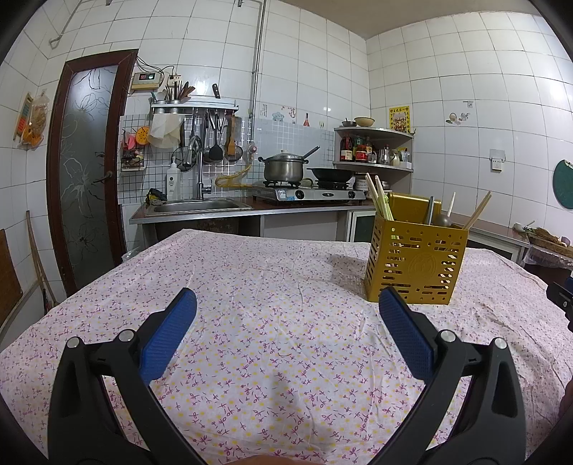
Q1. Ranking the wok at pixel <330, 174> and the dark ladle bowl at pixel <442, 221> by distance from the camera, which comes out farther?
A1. the wok

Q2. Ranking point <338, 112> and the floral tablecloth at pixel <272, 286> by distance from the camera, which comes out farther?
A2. point <338, 112>

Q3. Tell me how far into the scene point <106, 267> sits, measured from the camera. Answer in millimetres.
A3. about 1158 millimetres

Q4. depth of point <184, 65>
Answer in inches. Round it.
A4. about 44 inches

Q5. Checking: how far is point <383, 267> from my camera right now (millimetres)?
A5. about 304 millimetres

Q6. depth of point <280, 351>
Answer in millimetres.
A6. about 214 millimetres

